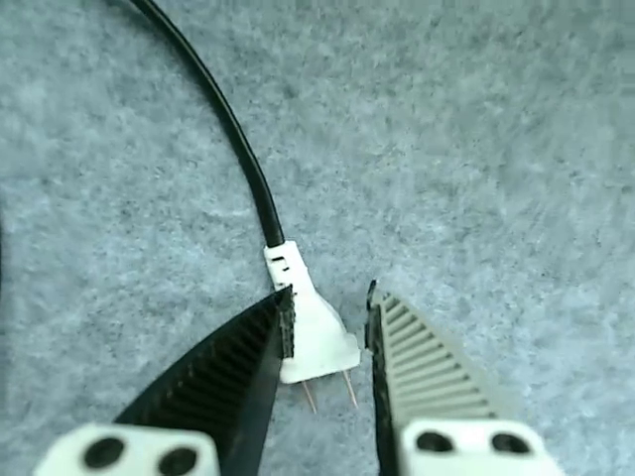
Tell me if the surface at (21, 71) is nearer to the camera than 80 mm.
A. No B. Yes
A. No
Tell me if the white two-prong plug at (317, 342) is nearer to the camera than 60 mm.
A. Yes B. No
B. No
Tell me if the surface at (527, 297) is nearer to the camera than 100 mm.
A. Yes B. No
B. No
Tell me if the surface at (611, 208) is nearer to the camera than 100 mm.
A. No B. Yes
A. No
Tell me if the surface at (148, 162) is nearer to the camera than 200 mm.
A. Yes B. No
A. Yes
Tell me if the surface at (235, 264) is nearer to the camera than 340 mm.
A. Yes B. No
A. Yes
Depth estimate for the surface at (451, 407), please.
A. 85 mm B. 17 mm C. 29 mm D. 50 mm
A. 85 mm
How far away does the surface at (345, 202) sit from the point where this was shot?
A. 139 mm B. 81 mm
A. 139 mm
